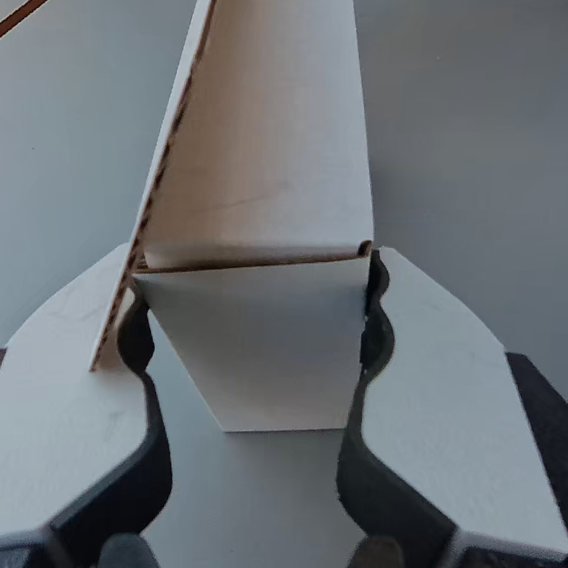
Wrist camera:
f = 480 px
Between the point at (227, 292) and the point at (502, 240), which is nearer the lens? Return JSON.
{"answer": "point at (227, 292)"}
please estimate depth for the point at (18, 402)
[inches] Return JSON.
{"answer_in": 3.0}
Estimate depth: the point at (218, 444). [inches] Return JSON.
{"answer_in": 7.3}
